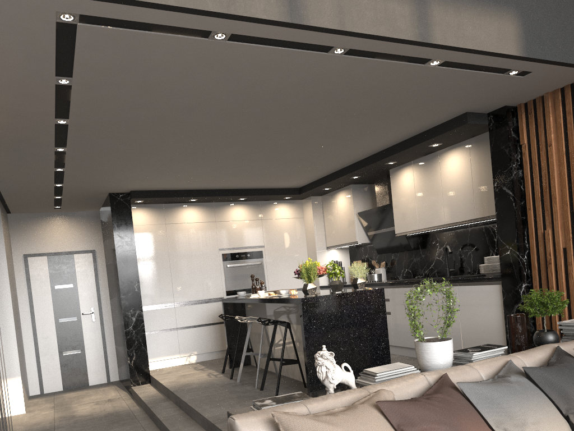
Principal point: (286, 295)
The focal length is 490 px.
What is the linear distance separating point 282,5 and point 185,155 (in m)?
2.56

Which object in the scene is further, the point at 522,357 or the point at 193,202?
the point at 193,202

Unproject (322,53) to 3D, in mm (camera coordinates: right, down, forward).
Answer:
(208, -1432, 2908)

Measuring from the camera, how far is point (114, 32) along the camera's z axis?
244cm

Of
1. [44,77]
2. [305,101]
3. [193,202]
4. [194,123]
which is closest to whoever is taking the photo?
[44,77]

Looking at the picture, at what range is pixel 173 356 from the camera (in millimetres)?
6967

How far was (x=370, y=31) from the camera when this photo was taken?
2.73 meters

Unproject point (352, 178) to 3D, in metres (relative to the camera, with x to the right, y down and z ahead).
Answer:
(0.86, -1.53, 6.43)

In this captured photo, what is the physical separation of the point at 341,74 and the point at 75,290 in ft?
18.5

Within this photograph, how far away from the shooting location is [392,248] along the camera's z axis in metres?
6.65

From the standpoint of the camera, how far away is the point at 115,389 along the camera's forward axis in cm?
700

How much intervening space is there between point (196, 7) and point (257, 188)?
15.6 ft

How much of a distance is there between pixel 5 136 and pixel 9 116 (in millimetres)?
460

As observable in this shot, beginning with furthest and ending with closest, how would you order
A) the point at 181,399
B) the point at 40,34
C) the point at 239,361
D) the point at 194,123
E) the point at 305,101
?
the point at 239,361, the point at 181,399, the point at 194,123, the point at 305,101, the point at 40,34

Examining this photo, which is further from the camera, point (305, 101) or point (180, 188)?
point (180, 188)

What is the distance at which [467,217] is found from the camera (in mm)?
5072

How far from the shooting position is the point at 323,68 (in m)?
3.12

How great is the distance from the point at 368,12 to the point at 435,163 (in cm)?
293

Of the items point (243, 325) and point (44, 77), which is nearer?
point (44, 77)

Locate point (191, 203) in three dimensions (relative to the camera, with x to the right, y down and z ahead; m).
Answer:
(-1.37, -1.33, 7.10)

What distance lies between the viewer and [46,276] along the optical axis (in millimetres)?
7223

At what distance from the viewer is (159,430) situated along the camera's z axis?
15.6ft

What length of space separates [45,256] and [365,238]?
184 inches
